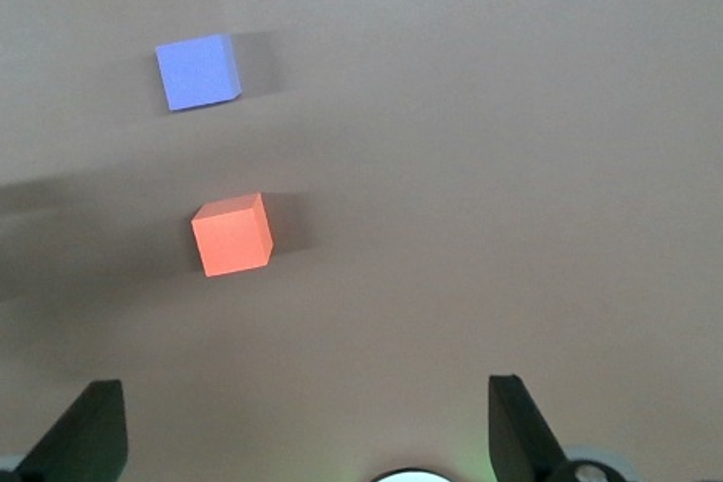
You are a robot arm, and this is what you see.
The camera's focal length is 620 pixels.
Give the fingertip-relative position of the blue block near <196, 66>, gripper frame. Give it in metres. Round it.
0.12 to the left; 0.10 up; 0.41 forward
Is the orange block near <233, 228> to the gripper's left or to its right?
left
